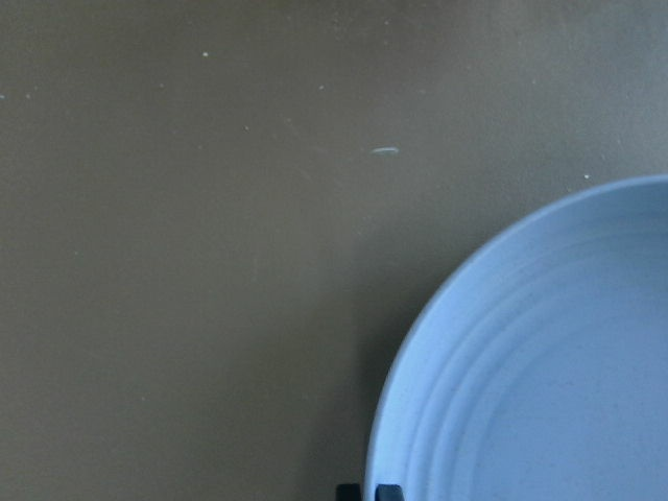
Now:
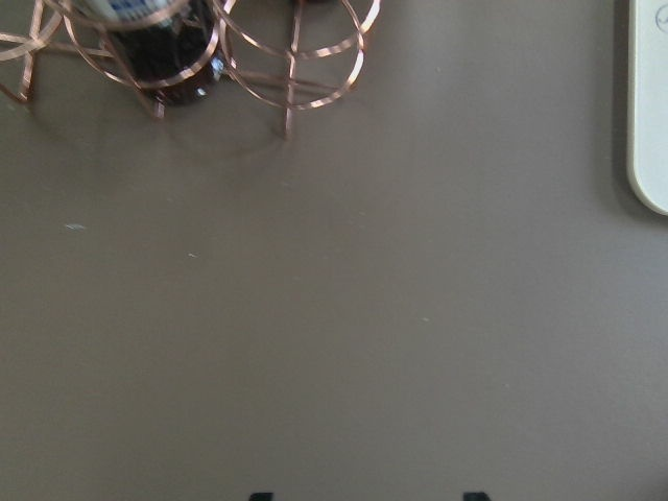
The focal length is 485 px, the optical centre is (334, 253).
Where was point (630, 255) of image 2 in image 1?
out of view
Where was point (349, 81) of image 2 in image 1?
out of view
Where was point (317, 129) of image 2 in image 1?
out of view
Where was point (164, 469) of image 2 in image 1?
out of view
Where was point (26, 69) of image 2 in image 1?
out of view
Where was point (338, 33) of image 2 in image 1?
out of view
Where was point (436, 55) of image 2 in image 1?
out of view
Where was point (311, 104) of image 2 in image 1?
out of view
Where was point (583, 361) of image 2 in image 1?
out of view
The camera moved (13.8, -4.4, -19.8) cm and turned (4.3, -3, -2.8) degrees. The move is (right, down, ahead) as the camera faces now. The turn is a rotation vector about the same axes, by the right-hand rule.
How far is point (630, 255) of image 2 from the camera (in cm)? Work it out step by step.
Same point in image 1: out of view, so can't triangulate
Depth by eye ~ 39.3 cm
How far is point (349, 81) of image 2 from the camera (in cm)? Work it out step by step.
Same point in image 1: out of view, so can't triangulate
Depth by eye ~ 40.1 cm
